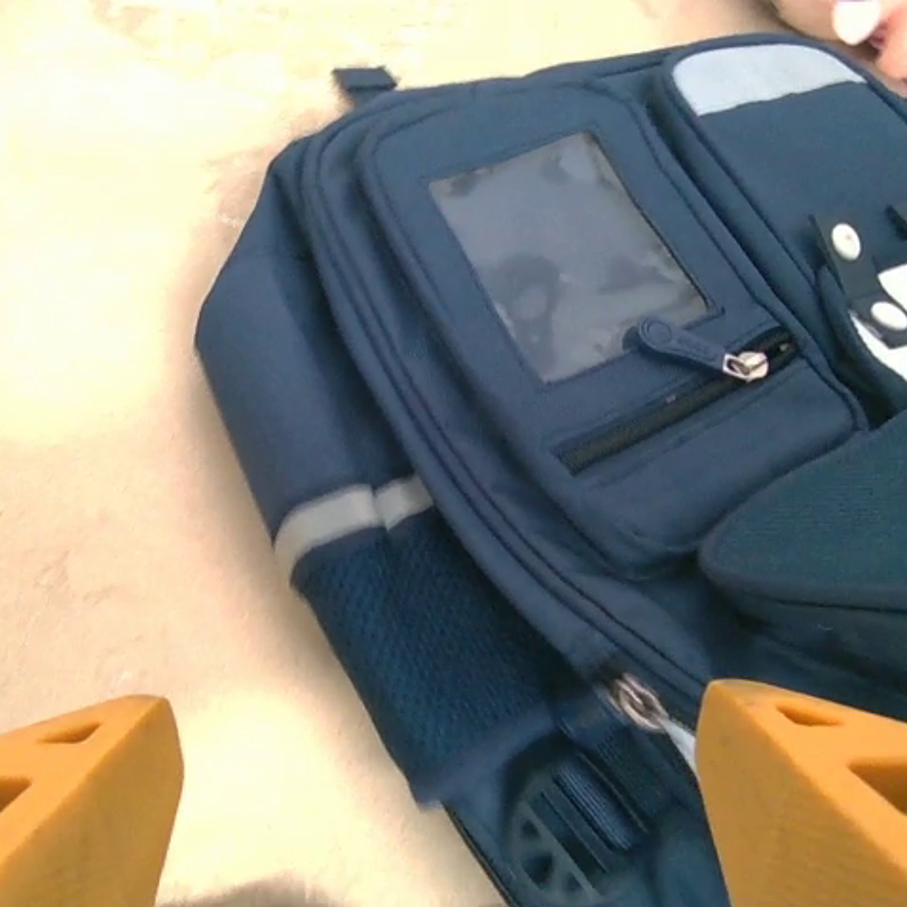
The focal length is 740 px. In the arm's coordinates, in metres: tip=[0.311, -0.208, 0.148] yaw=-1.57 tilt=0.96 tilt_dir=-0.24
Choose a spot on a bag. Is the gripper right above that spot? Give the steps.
Bag: pixel (539, 331)
Where the gripper would land: (278, 776)
Gap right in the image ≈ 0.059 m
Gap up in the image ≈ 0.123 m
Image right, in the arm's axes = (cos(yaw), sin(yaw)) = (cos(-1.57), sin(-1.57)) = (0.001, -1.000)
Image up, in the arm's axes = (-sin(yaw), cos(yaw)) = (1.000, 0.001)
Move = gap right · image right + gap up · image up = 0.059 · (0.001, -1.000) + 0.123 · (1.000, 0.001) = (0.123, -0.059) m
Target = tip + move = (0.311, -0.208) + (0.123, -0.059) = (0.434, -0.267) m
Distance to move = √(0.123² + (-0.059)²) = 0.136 m
Lined up (within 0.02 m)? 0.136 ≥ 0.02, so no
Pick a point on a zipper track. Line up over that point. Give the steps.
Zipper track: pixel (684, 403)
Where the gripper would land: (278, 776)
Gap right in the image ≈ 0.105 m
Gap up in the image ≈ 0.105 m
Image right, in the arm's axes = (cos(yaw), sin(yaw)) = (cos(-1.57), sin(-1.57)) = (0.001, -1.000)
Image up, in the arm's axes = (-sin(yaw), cos(yaw)) = (1.000, 0.001)
Move = gap right · image right + gap up · image up = 0.105 · (0.001, -1.000) + 0.105 · (1.000, 0.001) = (0.105, -0.105) m
Target = tip + move = (0.311, -0.208) + (0.105, -0.105) = (0.416, -0.313) m
Distance to move = √(0.105² + (-0.105)²) = 0.148 m
Lined up already (within 0.02 m)? 0.148 ≥ 0.02, so no
